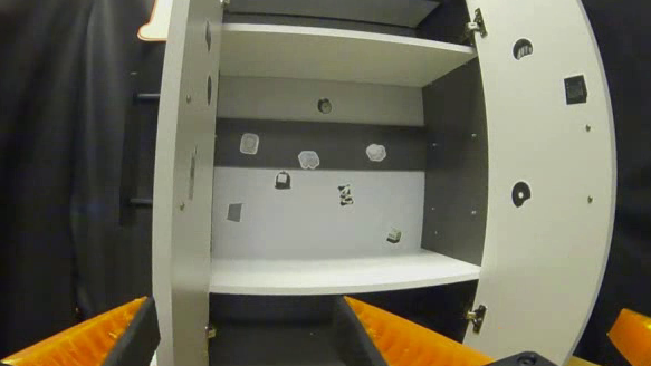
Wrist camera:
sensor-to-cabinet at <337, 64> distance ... 651 mm
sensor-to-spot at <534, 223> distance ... 447 mm
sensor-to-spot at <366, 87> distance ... 785 mm
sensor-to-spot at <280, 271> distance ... 603 mm
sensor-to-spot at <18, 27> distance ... 454 mm
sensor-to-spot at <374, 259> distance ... 718 mm
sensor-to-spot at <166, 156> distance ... 242 mm
